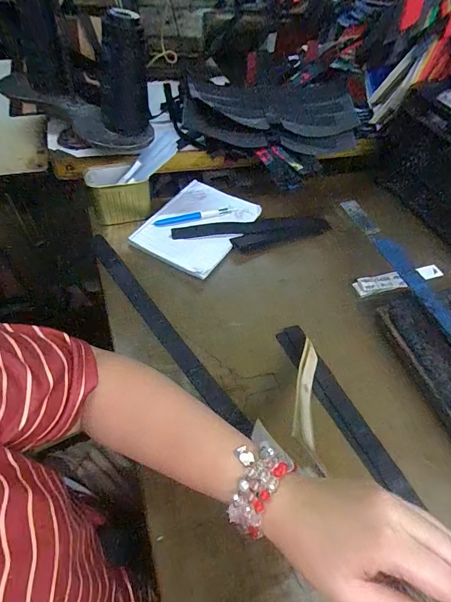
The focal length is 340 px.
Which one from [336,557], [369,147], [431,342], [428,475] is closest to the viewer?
[336,557]

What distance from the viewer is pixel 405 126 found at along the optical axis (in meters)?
0.639

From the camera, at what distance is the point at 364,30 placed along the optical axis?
2.261 feet

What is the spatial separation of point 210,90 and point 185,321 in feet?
1.510

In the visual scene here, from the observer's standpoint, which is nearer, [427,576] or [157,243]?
[427,576]

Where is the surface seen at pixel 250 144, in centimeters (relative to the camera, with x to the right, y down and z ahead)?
(4.5, -27.8, 60.2)

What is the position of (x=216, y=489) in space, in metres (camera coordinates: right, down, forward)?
(-0.007, 0.155, 0.278)

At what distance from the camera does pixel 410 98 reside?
61.6 centimetres

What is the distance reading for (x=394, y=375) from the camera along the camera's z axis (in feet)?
1.468

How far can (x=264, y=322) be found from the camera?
1.646 feet

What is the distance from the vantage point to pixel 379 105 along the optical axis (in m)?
0.639

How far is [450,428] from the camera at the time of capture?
0.400m

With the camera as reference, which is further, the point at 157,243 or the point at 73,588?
the point at 157,243

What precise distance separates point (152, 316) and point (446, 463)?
0.423m

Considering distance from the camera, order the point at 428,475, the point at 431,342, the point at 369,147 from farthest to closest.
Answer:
1. the point at 369,147
2. the point at 431,342
3. the point at 428,475

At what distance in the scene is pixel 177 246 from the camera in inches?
22.43

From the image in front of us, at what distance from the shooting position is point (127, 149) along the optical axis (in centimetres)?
56.1

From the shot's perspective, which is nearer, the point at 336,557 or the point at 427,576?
the point at 427,576

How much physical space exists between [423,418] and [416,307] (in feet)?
0.470

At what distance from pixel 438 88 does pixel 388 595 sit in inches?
28.16

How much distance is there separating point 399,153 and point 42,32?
0.611m

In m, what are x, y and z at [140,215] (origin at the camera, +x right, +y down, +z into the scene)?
(-0.165, -0.165, 0.655)

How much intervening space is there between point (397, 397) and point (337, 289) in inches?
7.03
